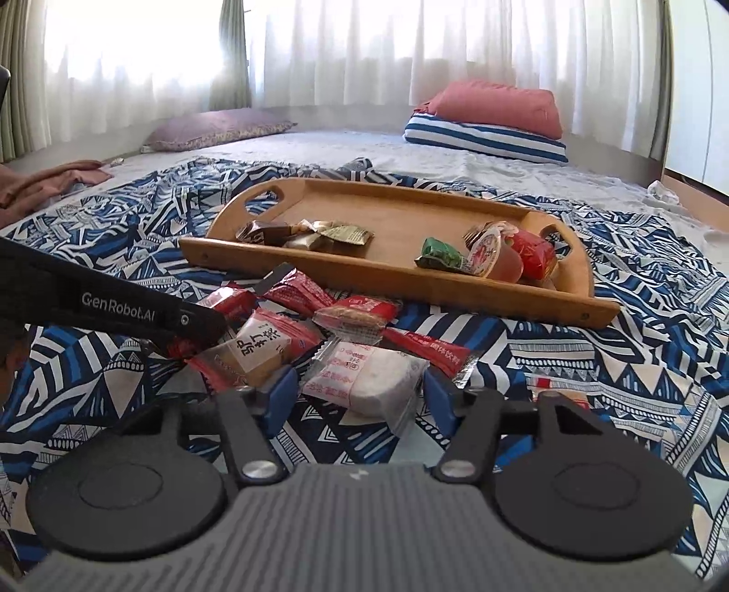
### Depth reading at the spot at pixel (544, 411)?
approx. 0.074m

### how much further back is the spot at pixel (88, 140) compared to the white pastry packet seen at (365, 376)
approx. 0.781m

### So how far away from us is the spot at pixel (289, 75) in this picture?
approx. 1.513m

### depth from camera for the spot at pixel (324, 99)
approx. 1.543m

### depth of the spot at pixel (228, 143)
approx. 1.227m

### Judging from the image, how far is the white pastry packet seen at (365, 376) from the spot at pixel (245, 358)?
approx. 0.064m

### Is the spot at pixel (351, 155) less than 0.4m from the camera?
nope

